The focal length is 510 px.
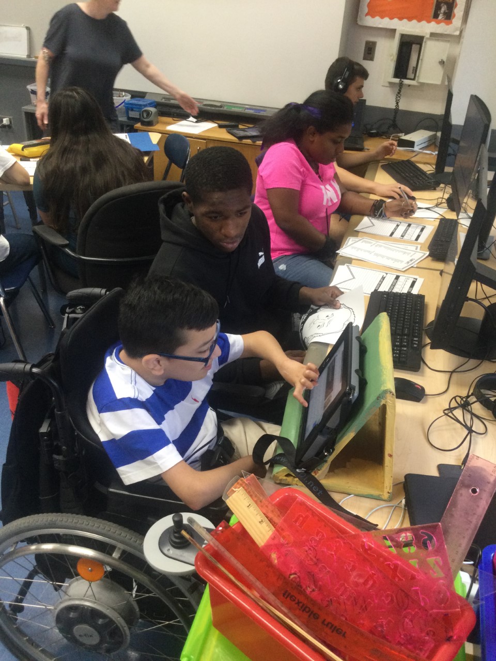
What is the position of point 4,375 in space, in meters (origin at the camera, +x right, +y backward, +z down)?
(-0.45, -0.95, 0.08)

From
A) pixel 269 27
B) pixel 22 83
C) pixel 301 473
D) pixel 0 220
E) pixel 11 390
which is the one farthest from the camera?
pixel 22 83

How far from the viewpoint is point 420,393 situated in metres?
1.26

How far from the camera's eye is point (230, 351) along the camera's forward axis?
134cm

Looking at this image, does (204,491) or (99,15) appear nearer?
(204,491)

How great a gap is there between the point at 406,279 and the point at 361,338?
69 cm

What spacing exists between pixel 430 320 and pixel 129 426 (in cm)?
100

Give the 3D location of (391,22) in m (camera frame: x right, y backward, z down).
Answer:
(0.94, -3.34, -2.00)

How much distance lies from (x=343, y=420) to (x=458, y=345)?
0.71 meters

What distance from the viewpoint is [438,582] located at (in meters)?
0.66

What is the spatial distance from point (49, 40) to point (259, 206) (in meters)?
1.88

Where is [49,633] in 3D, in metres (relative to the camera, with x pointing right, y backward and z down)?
(-0.51, -1.31, 0.77)

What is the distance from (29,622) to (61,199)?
57.5 inches

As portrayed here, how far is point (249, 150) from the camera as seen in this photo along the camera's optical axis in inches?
134

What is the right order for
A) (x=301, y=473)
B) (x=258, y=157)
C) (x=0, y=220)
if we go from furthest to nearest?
1. (x=0, y=220)
2. (x=258, y=157)
3. (x=301, y=473)

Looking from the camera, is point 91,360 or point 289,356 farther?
point 289,356

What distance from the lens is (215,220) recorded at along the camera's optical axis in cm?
137

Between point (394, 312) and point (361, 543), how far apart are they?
3.14 ft

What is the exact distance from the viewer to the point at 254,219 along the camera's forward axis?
64.2 inches

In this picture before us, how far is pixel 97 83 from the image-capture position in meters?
3.10

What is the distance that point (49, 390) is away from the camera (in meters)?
1.05

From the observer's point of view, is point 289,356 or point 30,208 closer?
point 289,356

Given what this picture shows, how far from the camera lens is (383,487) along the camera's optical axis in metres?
0.98
